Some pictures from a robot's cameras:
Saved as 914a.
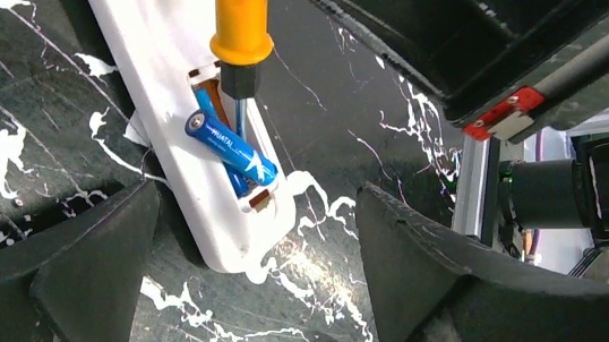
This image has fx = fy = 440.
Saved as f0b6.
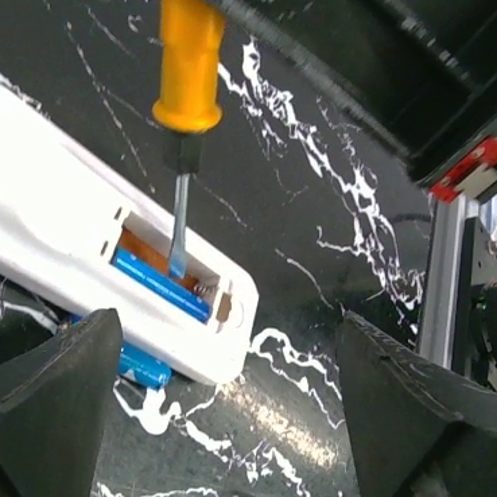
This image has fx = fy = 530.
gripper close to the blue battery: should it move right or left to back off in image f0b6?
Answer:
right
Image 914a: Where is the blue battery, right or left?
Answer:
left
